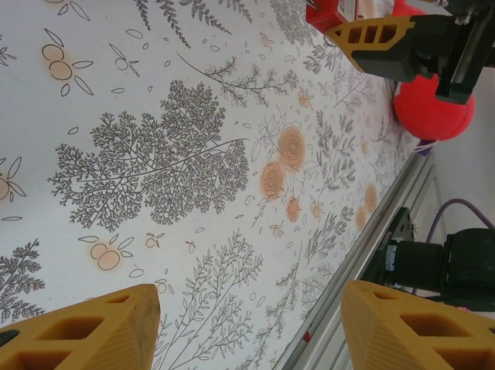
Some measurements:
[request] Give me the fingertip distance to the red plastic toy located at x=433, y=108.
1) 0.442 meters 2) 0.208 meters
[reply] 1
